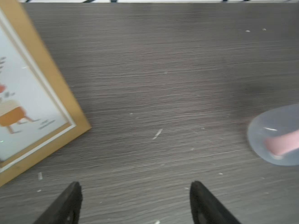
- Report the depth value at the point at [18, 18].
- 0.13 m.
- What's the depth of the point at [200, 0] in this frame?
- 0.45 m.
- Tell me the distance from the viewpoint to the point at [177, 88].
- 0.31 m.
- Work out how far the point at [203, 98] is from the camera's viewpoint.
- 0.31 m.
